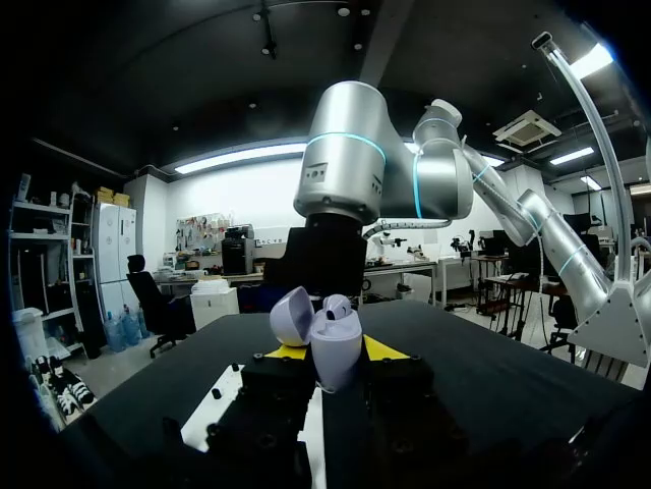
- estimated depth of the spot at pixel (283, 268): 22.2 cm
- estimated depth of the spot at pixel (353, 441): 15.3 cm
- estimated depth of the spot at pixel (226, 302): 191.9 cm
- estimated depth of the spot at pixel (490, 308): 228.8 cm
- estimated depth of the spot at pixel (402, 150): 23.5 cm
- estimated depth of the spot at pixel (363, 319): 56.0 cm
